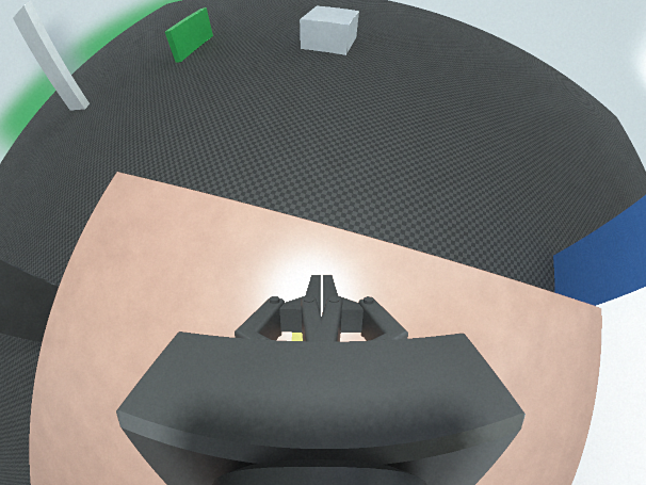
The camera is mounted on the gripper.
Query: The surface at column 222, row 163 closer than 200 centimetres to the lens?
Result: yes
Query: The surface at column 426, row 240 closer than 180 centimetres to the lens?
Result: yes
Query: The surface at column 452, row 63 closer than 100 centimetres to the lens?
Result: no
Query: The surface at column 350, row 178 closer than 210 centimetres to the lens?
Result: yes
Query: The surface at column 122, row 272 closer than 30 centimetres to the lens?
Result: no
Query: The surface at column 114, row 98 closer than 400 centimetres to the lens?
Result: yes
